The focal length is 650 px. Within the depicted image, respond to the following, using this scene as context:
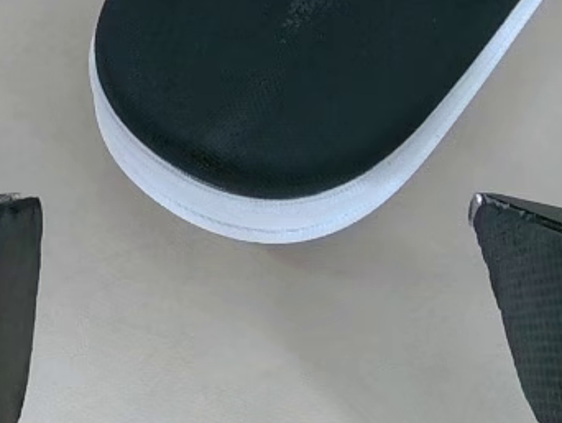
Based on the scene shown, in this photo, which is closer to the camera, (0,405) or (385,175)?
(0,405)

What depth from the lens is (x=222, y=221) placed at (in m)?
0.11

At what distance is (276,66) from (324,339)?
50 mm

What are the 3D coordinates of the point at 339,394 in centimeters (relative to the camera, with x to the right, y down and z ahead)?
(1.0, 3.2, 12.0)

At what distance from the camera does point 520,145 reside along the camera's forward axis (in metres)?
0.13

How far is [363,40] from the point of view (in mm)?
112

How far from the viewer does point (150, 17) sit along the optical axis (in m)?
0.11

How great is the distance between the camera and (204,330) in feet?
0.41

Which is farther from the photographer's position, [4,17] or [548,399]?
[4,17]

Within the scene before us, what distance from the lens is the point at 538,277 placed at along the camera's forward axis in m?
0.09

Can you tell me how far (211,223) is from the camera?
0.12m

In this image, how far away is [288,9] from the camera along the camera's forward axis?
114 millimetres

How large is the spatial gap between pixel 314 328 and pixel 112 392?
0.04m

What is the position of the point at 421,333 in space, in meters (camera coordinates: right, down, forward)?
(0.024, 0.021, 0.121)

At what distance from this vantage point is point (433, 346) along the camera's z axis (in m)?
0.12

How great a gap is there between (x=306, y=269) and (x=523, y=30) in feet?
0.22

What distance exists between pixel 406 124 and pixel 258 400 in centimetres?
5.6

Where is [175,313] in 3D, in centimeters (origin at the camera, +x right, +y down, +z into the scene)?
(-2.1, 2.0, 12.4)

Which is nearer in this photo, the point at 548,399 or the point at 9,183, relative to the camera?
the point at 548,399

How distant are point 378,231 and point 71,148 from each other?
65 mm
